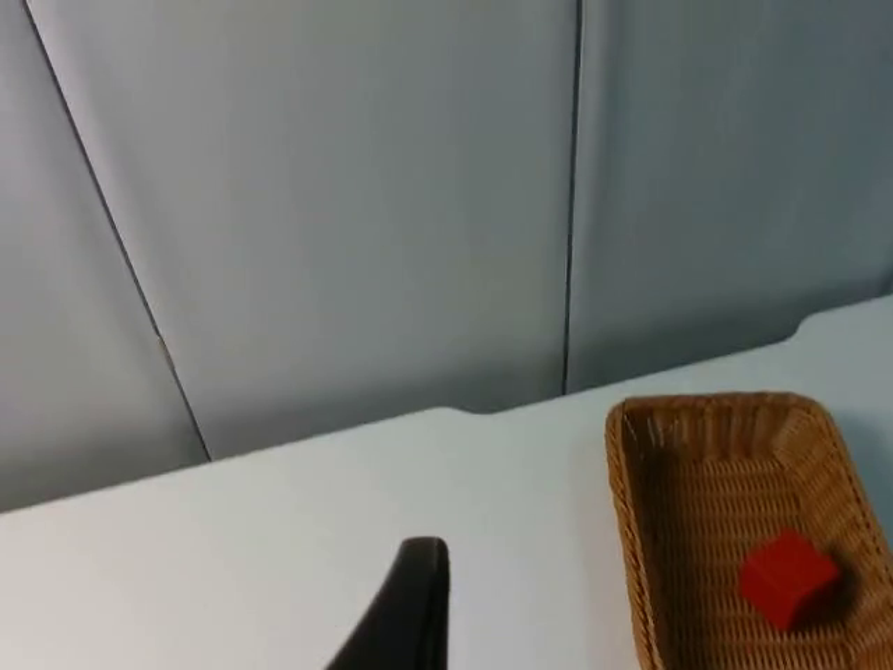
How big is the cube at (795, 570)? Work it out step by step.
True size ~ 6.4 cm
Opposite edges: (758, 608), (816, 550)
Apparent size = sqrt((816 - 758)**2 + (608 - 550)**2) = 82 px
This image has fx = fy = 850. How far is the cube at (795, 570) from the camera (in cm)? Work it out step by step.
Distance from the camera = focal length * true size / apparent size = 850 * 6.4 / 82 = 66.3 cm
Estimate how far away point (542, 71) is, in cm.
71.7
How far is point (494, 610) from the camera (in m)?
0.72
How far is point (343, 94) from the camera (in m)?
0.69
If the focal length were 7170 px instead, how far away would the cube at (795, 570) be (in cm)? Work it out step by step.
Distance from the camera = focal length * true size / apparent size = 7170 * 6.4 / 82 = 559.6 cm
